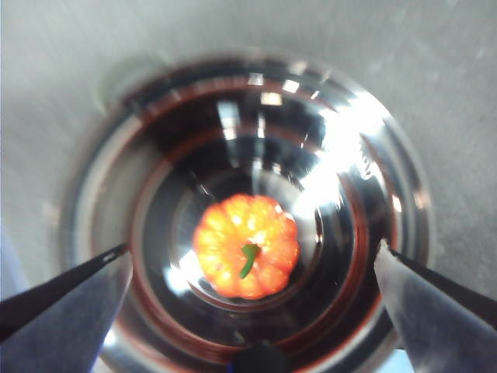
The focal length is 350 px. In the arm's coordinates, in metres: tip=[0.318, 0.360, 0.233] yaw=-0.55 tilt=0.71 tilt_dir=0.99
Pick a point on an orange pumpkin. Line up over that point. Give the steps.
Orange pumpkin: pixel (246, 245)
Going straight down, the gripper lands at: (248, 276)
Error right in the picture ≈ -0.002 m
Error up in the picture ≈ 0.020 m
Picture right, in the arm's axes = (cos(yaw), sin(yaw)) = (cos(-0.55), sin(-0.55)) = (0.853, -0.523)
Picture up, in the arm's axes = (-sin(yaw), cos(yaw)) = (0.523, 0.853)
Move = error right × picture right + error up × picture up = -0.002 × (0.853, -0.523) + 0.020 × (0.523, 0.853) = (0.009, 0.018) m
Goal = tip + move = (0.318, 0.360) + (0.009, 0.018) = (0.327, 0.378) m
Length of the move = √(0.009² + 0.018²) = 0.02012 m
Lined up before the move (within 0.02 m)? 0.02012 ≥ 0.02, so no
